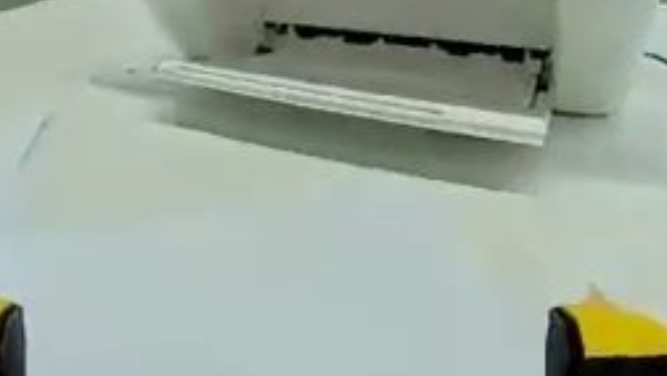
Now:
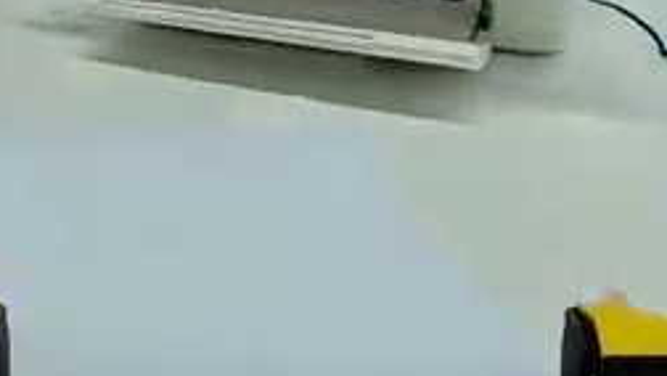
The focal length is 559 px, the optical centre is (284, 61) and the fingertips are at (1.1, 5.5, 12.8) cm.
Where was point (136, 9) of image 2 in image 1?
[209, 75]
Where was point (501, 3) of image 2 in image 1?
[561, 71]
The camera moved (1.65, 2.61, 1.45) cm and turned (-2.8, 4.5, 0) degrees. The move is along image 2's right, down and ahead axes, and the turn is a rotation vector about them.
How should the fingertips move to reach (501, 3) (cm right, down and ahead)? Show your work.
In image 1: (561, 71)
Lens distortion: too large to triangulate
Depth by eye ~ 34.2 cm
Right of the camera ~ 14.1 cm
Down from the camera ~ -3.8 cm
Offset = (right, down, depth) - fingertips = (14.1, -3.8, 34.2) - (1.1, 5.5, 12.8) = (13.0, -9.3, 21.4) cm
Between the fingers? no
